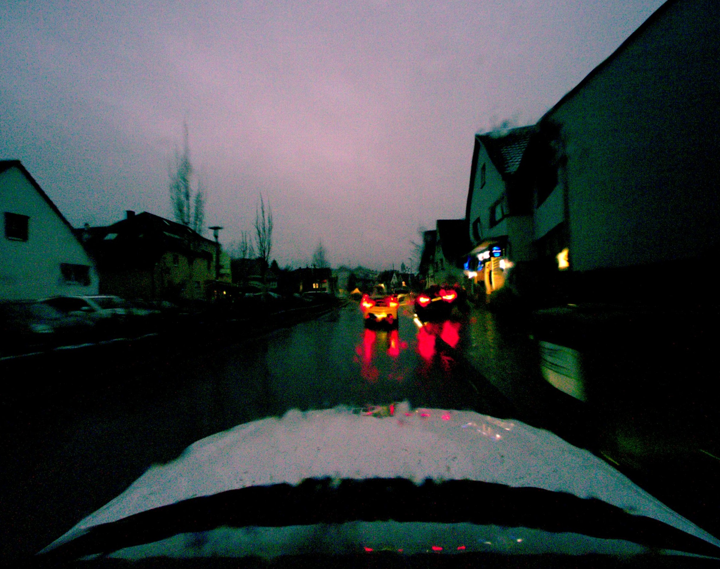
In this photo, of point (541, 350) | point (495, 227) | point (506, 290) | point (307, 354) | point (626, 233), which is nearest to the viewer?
point (541, 350)

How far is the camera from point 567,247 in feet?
30.5

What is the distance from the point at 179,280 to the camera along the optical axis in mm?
34056

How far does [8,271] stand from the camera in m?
17.6

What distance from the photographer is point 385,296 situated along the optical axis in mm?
14973

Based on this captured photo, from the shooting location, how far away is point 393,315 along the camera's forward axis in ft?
47.9

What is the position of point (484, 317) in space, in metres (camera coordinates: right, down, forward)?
(6.22, 1.62, 15.15)

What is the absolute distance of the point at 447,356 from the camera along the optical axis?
23.3 ft

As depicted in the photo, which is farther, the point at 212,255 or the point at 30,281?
the point at 30,281

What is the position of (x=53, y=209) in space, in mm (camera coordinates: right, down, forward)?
(-18730, -4504, 19910)

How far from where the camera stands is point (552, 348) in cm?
285

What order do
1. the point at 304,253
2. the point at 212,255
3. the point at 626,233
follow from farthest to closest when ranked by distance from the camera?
the point at 304,253, the point at 212,255, the point at 626,233

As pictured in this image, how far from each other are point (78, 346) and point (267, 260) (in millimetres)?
11337

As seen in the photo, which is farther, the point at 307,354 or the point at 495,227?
the point at 495,227

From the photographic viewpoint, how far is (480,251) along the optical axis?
63.0 ft

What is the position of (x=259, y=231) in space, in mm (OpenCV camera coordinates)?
(-5334, -2778, 16956)

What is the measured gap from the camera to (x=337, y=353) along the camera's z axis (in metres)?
7.65

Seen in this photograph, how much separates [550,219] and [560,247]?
4.46ft

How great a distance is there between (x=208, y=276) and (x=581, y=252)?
3999cm

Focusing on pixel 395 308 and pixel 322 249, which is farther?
pixel 322 249

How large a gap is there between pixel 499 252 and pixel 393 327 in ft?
20.4

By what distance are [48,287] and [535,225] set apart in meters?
27.3

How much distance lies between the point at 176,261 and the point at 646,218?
37.8m
